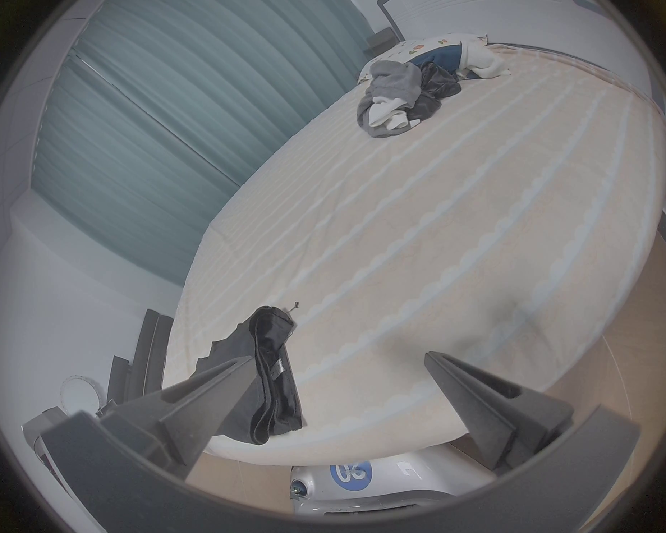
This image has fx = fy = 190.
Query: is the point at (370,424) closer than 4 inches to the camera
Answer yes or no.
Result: no
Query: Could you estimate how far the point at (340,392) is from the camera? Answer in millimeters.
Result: 186 millimeters
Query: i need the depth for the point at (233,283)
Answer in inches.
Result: 18.9 inches
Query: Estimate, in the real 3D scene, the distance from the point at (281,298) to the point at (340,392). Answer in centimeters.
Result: 18.8 centimeters
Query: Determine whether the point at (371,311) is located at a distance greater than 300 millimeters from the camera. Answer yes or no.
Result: no
